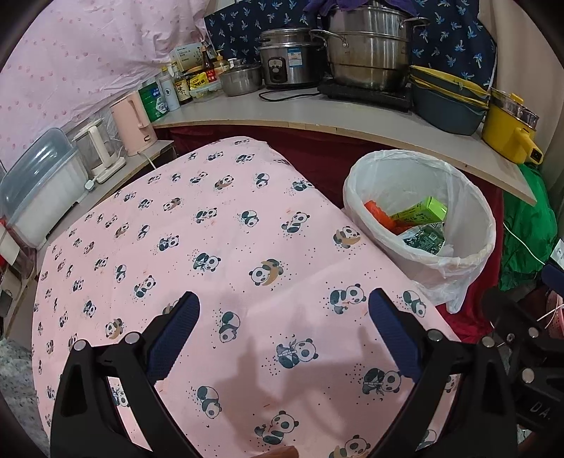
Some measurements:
[INFO] pixel of the pink panda cloth: (212, 247)
[INFO] viewer distance to point (219, 267): 9.7 in
[INFO] green carton in view: Y
[INFO] the orange wrapper distance from viewpoint: 14.1 in
[INFO] point (212, 224) depth value: 11.8 in
[INFO] pixel of the pink kettle: (132, 123)
